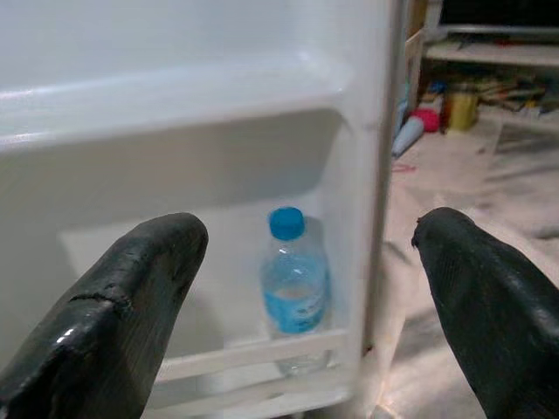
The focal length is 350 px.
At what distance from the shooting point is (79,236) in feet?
1.049

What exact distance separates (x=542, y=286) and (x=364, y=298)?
23.0cm

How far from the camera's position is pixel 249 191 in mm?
302

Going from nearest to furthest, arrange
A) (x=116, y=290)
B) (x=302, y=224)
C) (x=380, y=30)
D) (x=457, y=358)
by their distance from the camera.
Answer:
(x=116, y=290), (x=457, y=358), (x=380, y=30), (x=302, y=224)

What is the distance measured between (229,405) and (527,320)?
36.0 cm

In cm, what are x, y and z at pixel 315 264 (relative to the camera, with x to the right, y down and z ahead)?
(3.2, 5.2, 31.3)

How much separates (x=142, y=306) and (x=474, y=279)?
6.7 centimetres

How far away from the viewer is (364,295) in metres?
0.282

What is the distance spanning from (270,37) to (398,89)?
8.6cm

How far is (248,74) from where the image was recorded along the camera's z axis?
213mm

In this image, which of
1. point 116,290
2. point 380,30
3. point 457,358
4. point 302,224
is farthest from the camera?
point 302,224

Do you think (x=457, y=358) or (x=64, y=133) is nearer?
(x=457, y=358)

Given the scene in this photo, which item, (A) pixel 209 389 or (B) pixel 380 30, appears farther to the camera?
(A) pixel 209 389

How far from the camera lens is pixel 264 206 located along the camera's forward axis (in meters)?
0.310

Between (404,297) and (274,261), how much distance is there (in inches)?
27.01

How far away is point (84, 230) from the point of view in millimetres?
316

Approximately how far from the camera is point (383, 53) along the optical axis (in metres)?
0.175

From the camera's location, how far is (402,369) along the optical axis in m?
0.763

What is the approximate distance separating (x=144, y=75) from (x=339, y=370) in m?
0.309

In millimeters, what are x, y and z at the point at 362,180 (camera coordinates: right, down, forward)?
(53, -17, 225)

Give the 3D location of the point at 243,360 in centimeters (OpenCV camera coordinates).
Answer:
(-3.6, 15.0, 34.3)

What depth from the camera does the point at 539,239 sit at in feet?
3.290

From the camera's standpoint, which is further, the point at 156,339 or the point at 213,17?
the point at 213,17
